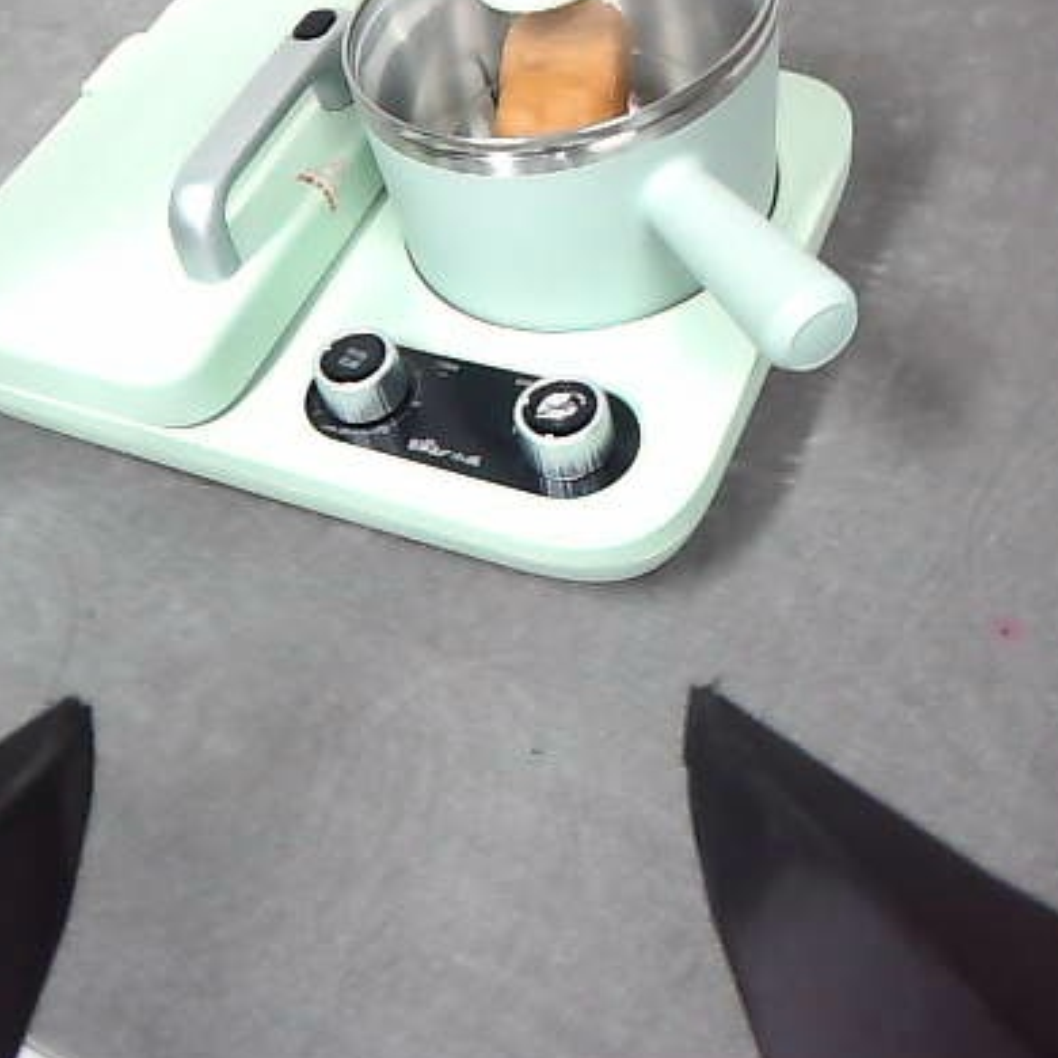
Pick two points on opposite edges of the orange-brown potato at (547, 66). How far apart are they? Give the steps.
True size: about 4.6 cm
Edges: (500, 66), (628, 66)
Apparent size = 628 - 500 = 128 px
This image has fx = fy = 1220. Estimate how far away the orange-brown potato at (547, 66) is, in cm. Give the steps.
Distance from the camera = focal length * true size / apparent size = 1220 * 4.6 / 128 = 43.8 cm
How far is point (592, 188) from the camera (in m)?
0.41
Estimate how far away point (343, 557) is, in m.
0.50
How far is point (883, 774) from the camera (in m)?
0.39
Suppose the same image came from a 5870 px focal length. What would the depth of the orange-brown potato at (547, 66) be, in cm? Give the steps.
Distance from the camera = focal length * true size / apparent size = 5870 * 4.6 / 128 = 211.0 cm
